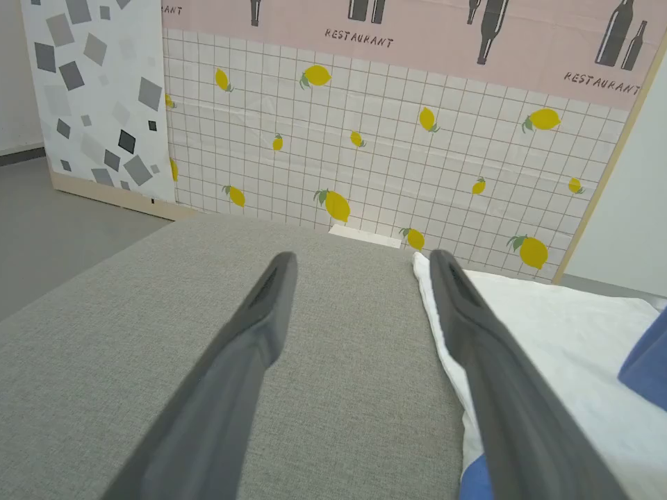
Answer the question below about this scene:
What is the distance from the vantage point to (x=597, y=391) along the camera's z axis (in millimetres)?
307

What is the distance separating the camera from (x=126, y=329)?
1.076ft

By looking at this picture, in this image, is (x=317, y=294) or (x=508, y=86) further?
(x=508, y=86)

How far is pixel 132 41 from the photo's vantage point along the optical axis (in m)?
0.996

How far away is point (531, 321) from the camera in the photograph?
15.37 inches

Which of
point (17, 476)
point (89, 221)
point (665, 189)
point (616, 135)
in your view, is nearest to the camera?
point (17, 476)

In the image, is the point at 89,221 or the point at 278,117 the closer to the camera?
the point at 278,117

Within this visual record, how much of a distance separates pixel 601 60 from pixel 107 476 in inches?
42.88

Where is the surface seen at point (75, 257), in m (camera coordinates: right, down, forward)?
(-0.786, 0.022, 1.061)

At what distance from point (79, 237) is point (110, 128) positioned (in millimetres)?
382

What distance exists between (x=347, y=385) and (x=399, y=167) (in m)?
0.784

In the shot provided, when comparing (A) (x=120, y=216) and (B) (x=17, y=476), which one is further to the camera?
(A) (x=120, y=216)

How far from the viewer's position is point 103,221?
1265mm

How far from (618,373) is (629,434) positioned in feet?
0.248

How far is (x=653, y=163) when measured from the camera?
0.933 meters

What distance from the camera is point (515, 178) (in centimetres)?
89.8

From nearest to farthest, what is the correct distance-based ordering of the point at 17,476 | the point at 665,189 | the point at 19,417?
the point at 17,476
the point at 19,417
the point at 665,189

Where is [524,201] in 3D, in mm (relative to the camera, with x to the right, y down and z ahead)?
(527, -134, 917)

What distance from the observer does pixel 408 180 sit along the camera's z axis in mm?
981

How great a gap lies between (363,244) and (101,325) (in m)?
0.345

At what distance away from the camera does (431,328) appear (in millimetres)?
361

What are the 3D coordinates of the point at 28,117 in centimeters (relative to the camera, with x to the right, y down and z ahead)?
(-142.4, -61.7, 158.1)

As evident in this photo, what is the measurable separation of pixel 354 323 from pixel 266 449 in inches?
5.91
